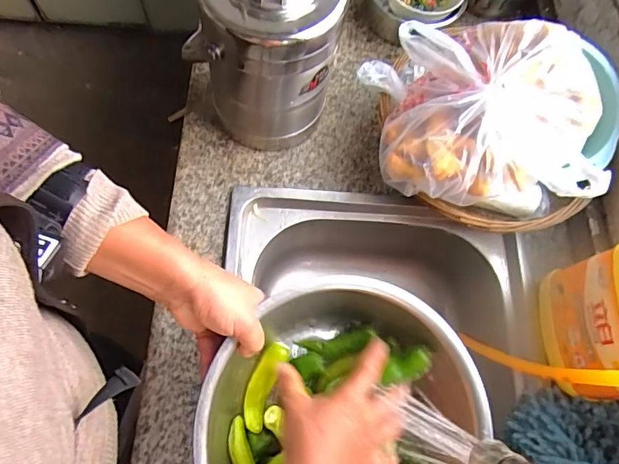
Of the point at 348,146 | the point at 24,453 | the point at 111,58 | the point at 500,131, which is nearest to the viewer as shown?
the point at 24,453

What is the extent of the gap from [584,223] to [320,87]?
0.40 metres

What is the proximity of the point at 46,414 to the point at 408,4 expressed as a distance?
0.73m

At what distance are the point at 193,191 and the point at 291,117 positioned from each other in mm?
173

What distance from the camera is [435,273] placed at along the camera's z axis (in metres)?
0.76

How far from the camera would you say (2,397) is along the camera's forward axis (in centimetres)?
18.7

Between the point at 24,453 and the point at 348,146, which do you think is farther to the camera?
the point at 348,146

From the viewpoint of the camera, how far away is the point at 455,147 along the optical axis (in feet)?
1.65

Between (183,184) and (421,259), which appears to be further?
(421,259)

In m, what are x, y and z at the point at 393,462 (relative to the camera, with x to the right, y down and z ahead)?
(0.081, 0.224, 0.480)

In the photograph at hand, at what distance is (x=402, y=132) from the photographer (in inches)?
21.43

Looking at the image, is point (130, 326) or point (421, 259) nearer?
point (130, 326)

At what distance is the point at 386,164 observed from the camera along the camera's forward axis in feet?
1.82

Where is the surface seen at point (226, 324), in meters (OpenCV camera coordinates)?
(-0.071, 0.076, 0.389)

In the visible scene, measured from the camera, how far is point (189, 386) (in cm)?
54.6

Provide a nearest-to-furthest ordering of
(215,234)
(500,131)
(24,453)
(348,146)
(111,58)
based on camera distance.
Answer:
1. (24,453)
2. (500,131)
3. (215,234)
4. (348,146)
5. (111,58)

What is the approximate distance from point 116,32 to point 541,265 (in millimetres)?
1702

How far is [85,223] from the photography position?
1.110ft

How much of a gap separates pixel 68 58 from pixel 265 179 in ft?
4.93

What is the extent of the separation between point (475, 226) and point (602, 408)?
9.20 inches

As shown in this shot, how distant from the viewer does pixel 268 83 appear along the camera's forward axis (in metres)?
0.51

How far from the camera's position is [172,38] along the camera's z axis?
5.396ft

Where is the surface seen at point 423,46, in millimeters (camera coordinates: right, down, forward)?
(138, -229, 554)
